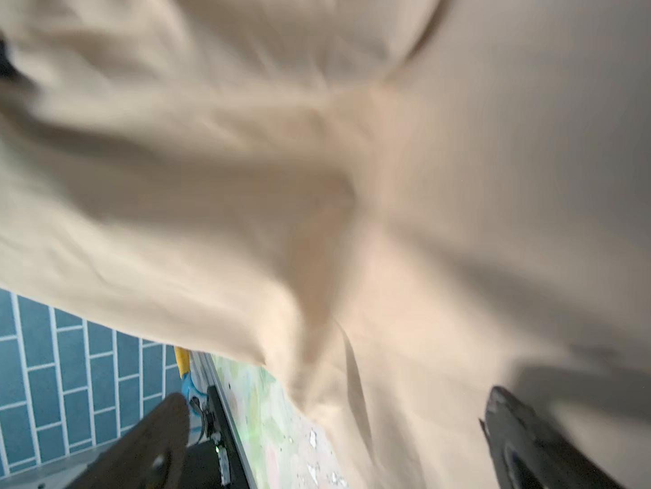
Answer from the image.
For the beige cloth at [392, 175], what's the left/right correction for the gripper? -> 2.8 cm right or so.
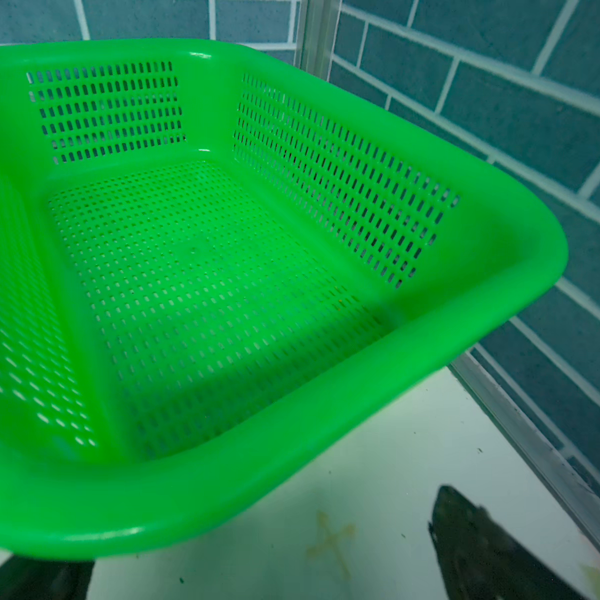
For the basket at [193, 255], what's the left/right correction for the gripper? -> 4.7 cm left or so.
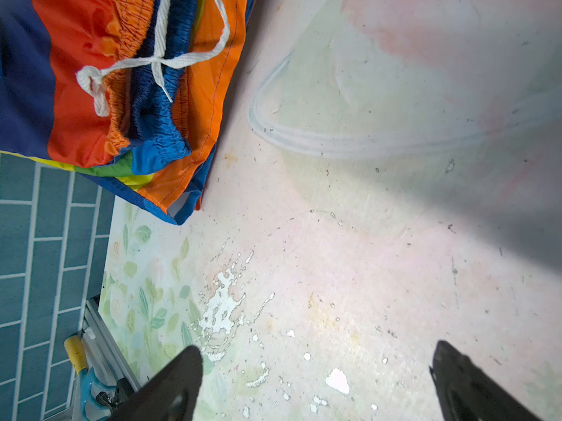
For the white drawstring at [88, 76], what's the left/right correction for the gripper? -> 18.0 cm left or so.
